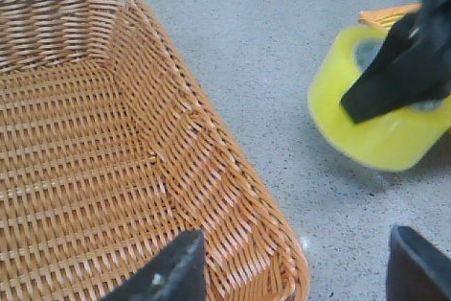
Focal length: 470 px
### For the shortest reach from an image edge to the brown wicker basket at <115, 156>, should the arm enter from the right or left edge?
Left

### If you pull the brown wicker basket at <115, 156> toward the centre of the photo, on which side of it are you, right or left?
Right

